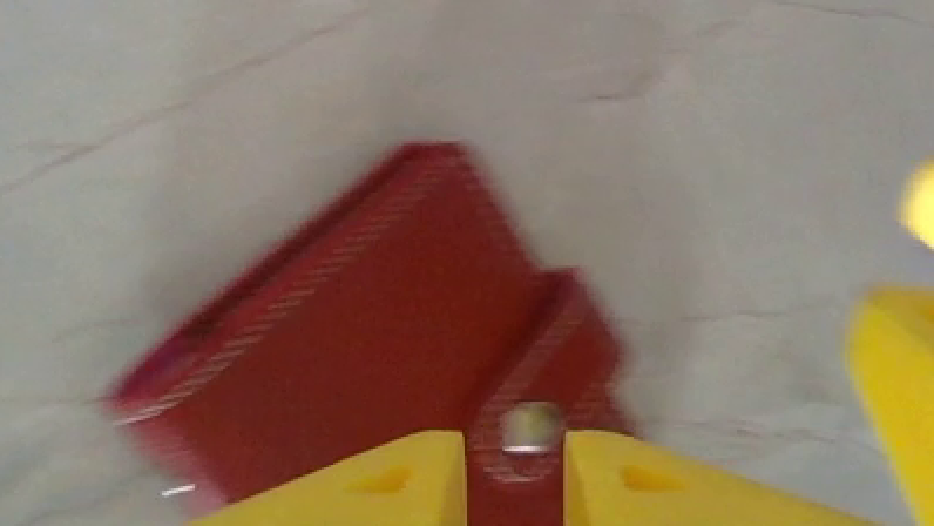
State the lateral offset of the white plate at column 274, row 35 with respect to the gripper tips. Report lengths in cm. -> Not in view.
Does this frame include the card holder? (yes/no) -> Yes.
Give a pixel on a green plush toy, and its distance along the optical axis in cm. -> Not found.
